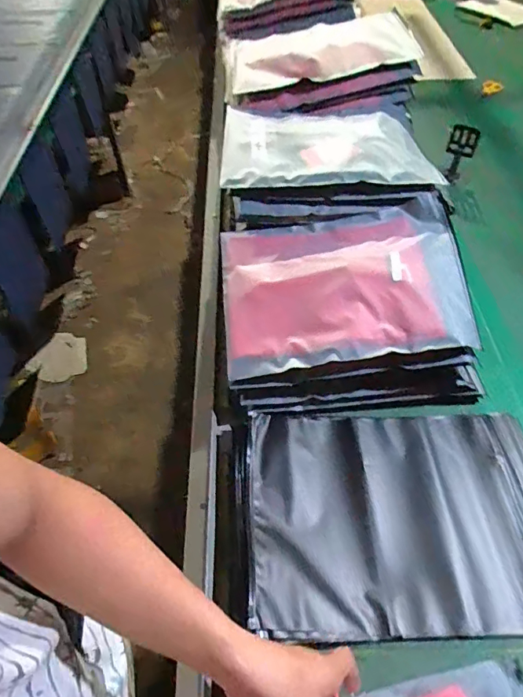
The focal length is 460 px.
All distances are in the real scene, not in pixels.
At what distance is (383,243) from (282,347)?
0.216 metres

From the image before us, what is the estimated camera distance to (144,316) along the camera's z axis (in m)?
1.909

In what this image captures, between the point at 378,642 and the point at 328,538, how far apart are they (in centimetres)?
11.3

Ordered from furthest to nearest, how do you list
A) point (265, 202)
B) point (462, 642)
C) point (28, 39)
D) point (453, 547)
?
1. point (28, 39)
2. point (265, 202)
3. point (453, 547)
4. point (462, 642)

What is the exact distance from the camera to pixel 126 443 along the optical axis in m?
1.690

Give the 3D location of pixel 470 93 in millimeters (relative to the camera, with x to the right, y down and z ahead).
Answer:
(540, -657, 1168)

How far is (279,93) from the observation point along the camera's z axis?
78.9 centimetres

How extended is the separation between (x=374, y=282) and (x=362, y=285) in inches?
0.66

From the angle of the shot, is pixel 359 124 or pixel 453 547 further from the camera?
pixel 359 124

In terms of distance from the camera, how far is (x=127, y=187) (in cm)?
242.1

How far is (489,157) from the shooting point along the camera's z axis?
1.049m

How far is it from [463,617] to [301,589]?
0.594 feet

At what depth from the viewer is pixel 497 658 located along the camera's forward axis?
48.8cm

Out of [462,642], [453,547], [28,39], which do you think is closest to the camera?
[462,642]

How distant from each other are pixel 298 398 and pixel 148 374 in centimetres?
126.8

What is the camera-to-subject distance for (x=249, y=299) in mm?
629

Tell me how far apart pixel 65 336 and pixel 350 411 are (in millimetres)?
1500

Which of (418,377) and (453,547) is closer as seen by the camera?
(453,547)

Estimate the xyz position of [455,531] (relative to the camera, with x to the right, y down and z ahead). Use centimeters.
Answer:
(24.1, 22.7, 57.2)

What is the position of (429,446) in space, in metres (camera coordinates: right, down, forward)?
(0.230, 0.134, 0.632)

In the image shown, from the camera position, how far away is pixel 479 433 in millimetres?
641

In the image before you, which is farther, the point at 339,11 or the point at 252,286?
the point at 339,11

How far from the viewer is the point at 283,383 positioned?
612 mm
